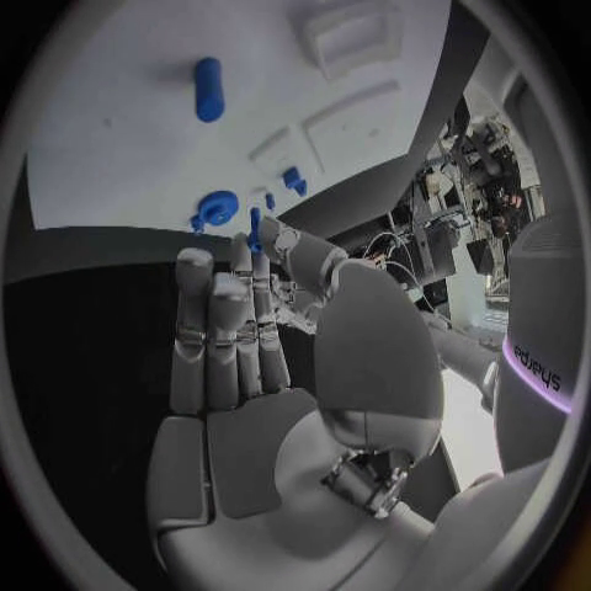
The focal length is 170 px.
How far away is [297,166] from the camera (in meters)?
0.20

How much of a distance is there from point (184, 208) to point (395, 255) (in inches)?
54.12

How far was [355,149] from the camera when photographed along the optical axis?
0.19 m

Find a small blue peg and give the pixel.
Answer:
[255,229]

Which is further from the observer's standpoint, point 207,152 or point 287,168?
point 287,168

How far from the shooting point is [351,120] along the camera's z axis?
0.447 ft

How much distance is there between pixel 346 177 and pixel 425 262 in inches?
44.65

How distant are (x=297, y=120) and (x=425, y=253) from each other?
129.4 cm

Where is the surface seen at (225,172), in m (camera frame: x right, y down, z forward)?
(-0.078, -0.116, 0.168)

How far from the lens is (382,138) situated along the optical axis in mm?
175

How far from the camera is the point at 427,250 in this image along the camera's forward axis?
957 millimetres

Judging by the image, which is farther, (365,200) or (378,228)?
(378,228)

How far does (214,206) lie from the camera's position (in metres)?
0.20

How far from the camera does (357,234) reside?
129.6 centimetres

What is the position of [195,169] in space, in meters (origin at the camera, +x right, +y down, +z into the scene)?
(-0.103, -0.108, 0.140)

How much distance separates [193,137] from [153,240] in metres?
0.18

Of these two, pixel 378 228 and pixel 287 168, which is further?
pixel 378 228

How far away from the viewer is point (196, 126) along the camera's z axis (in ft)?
0.32
